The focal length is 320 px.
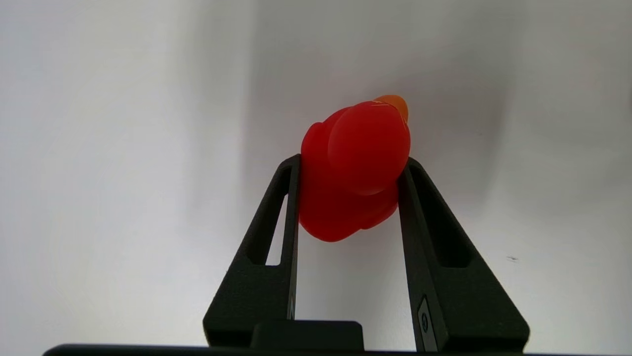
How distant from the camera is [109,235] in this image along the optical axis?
18.3 cm

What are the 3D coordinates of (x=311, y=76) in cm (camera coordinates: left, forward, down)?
(0.3, 17.3, -5.6)

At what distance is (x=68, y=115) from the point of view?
0.18 meters

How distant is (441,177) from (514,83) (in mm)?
62

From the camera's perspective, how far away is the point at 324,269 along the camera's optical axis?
0.17 meters

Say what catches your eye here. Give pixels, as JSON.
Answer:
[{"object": "duck", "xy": [353, 168]}]

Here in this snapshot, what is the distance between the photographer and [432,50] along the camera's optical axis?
0.17 metres

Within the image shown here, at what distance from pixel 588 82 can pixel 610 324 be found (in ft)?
0.41

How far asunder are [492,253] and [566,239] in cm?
3.9

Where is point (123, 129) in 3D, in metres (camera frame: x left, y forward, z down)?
(0.111, 0.181, -0.029)

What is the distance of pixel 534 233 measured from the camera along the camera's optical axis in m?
0.17

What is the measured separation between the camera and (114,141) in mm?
182

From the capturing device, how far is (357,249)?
0.17 metres

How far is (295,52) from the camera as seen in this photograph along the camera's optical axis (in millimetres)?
174

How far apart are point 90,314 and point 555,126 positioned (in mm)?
279
